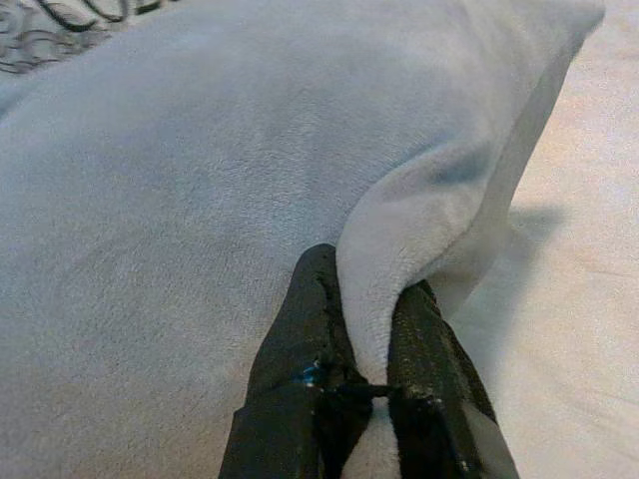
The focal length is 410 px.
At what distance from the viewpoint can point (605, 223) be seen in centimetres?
34.5

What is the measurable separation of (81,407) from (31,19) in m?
0.384

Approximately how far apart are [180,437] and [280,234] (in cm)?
5.2

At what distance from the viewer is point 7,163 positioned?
115 mm

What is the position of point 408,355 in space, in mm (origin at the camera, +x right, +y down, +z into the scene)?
(14, 18, 62)

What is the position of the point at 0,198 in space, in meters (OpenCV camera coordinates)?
(-0.085, -0.010, 0.108)

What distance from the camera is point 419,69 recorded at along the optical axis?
0.405 ft

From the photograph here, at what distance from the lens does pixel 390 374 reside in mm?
61

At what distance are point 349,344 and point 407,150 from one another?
2.52 inches

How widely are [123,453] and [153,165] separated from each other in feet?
0.231

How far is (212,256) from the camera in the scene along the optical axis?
10.4 centimetres

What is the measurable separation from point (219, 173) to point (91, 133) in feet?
0.136

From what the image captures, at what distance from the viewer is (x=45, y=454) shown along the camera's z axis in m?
0.081

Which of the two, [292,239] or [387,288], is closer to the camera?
[387,288]

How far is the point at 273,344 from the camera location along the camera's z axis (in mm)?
67

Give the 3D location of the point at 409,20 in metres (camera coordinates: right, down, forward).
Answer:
(0.032, -0.075, 0.139)

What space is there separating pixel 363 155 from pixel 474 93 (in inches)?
1.82

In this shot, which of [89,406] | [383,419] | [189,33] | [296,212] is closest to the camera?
[383,419]

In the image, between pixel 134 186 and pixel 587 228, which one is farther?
pixel 587 228

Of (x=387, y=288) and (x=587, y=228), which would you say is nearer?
(x=387, y=288)

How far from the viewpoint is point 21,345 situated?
8.8 cm

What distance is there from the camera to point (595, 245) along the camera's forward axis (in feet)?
1.075

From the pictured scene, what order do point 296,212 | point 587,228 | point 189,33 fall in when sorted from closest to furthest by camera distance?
point 296,212, point 189,33, point 587,228
